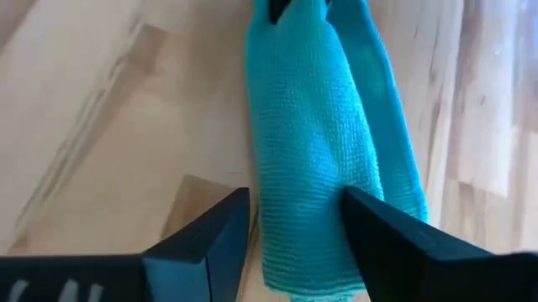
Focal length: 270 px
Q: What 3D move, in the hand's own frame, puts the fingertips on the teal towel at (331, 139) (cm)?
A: Right: 1.4 cm, up: 2.2 cm, forward: 0.9 cm.
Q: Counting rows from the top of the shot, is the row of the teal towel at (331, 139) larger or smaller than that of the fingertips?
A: Smaller.
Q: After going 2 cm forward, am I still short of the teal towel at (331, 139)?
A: No.
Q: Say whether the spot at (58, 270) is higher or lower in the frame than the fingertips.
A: Lower.
